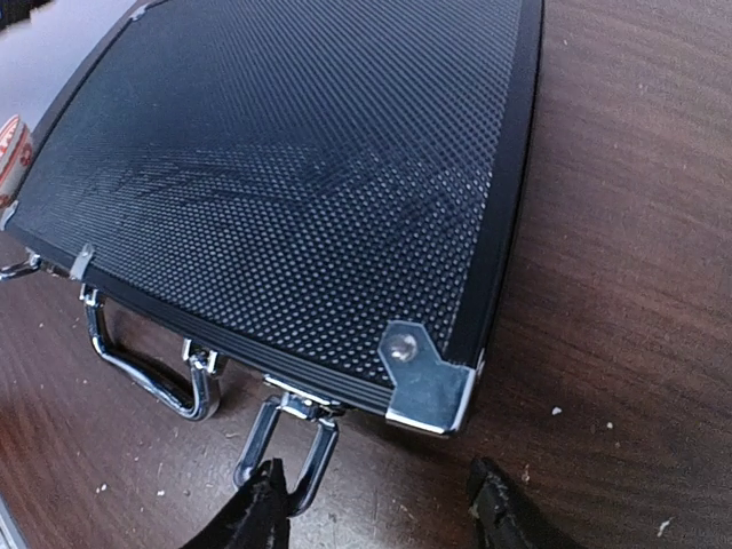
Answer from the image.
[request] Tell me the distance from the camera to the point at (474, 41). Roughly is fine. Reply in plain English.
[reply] Somewhere near 4 inches.
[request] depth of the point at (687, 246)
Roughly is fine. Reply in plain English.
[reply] Close to 5 inches.
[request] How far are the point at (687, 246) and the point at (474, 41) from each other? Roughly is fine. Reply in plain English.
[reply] Roughly 5 inches.
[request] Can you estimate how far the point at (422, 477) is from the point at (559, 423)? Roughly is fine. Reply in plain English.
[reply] They're about 2 inches apart.
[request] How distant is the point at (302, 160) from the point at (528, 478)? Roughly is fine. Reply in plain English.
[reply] The distance is about 5 inches.
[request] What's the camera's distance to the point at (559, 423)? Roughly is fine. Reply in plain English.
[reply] Roughly 5 inches from the viewpoint.
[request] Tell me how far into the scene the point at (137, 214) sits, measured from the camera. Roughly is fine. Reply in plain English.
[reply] Depth: 5 inches.
